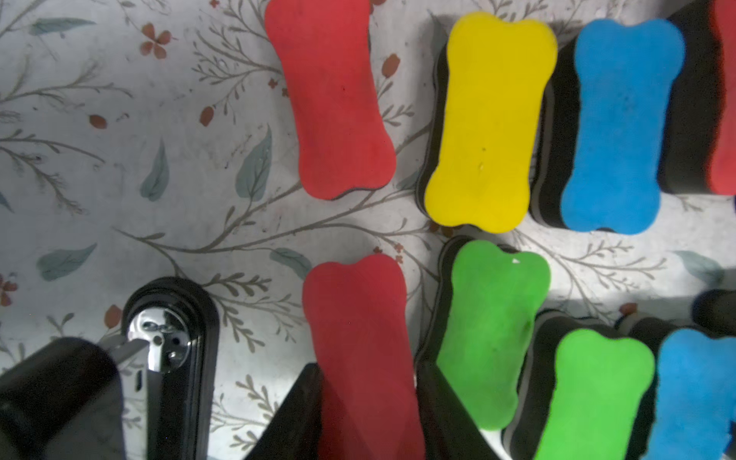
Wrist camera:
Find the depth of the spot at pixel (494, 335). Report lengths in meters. 0.103 m.
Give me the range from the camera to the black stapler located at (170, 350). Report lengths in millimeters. 113 mm.
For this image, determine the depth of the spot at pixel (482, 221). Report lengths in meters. 0.098 m.
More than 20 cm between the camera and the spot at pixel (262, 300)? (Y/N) N.
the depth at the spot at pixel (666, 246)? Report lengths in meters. 0.116 m.
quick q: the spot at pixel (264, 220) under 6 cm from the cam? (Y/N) N.
